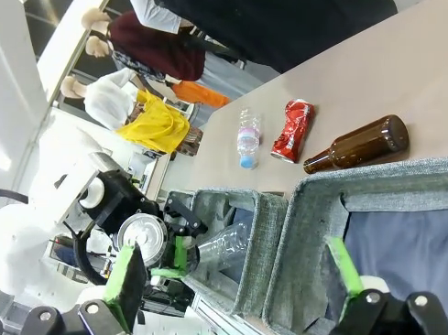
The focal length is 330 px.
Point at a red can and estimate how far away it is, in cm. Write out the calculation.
Location: (287, 146)
Endpoints: (283, 159), (303, 100)
Apparent span = √((303 − 283)² + (159 − 100)²) = 62 px
Physical span ≈ 12.6 cm
Depth = focal length × physical span ÷ apparent span = 330 × 12.6 ÷ 62 = 67.1 cm
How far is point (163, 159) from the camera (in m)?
2.65
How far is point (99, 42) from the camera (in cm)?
266.5
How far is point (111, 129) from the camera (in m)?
2.56
